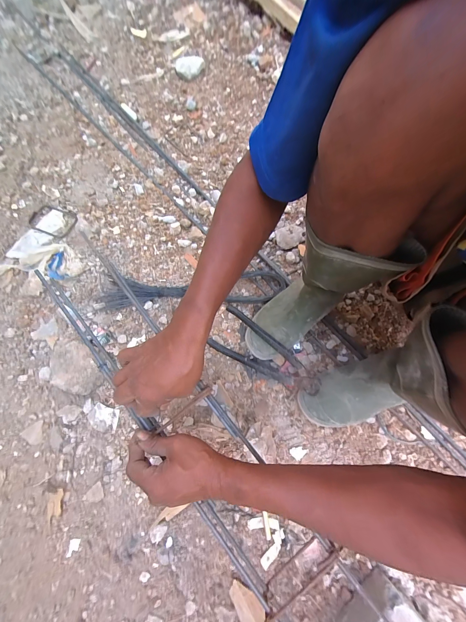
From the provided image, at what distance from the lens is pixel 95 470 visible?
1.583ft

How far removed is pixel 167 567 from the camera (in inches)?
17.36

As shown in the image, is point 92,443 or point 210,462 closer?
point 210,462

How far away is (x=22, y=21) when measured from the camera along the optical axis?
84.3cm

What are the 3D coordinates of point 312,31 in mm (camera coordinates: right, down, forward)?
(54, -188, 171)

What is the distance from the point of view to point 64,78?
77.2 centimetres

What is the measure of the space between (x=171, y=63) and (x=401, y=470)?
1.175 metres

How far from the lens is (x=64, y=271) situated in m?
0.574

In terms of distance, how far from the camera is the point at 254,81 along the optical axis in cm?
75.6

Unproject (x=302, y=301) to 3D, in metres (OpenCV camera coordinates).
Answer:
(0.137, -0.018, 0.494)

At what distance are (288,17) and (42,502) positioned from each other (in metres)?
1.406

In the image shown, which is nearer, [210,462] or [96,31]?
[210,462]

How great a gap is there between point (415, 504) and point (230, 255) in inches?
12.02

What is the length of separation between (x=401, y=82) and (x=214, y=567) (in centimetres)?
65.5

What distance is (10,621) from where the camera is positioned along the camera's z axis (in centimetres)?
41.2

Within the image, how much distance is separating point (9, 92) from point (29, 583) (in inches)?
47.69

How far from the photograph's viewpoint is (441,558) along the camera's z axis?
20.8cm

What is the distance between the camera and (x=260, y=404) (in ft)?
1.709

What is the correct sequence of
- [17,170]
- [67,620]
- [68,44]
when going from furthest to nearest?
[68,44]
[17,170]
[67,620]

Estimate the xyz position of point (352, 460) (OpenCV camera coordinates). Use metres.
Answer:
(0.236, 0.294, 0.497)

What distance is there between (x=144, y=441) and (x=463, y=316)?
15.53 inches

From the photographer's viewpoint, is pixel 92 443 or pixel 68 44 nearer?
pixel 92 443

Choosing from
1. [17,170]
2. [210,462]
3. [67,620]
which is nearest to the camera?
[210,462]
